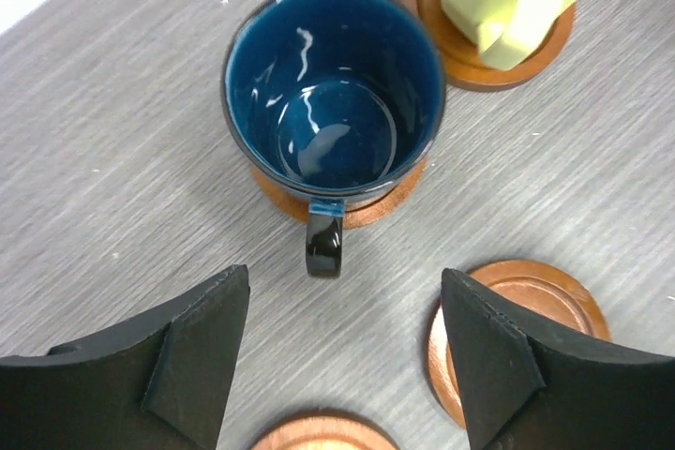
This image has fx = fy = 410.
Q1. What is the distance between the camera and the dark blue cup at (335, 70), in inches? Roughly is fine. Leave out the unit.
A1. 8

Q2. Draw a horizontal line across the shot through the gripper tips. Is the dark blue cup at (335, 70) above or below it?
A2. above

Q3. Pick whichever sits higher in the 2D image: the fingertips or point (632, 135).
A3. point (632, 135)

